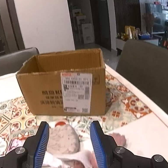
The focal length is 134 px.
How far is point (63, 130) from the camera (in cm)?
32.5
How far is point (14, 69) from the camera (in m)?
0.79
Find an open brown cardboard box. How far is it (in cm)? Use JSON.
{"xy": [63, 88], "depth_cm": 33.5}
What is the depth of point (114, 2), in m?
2.07
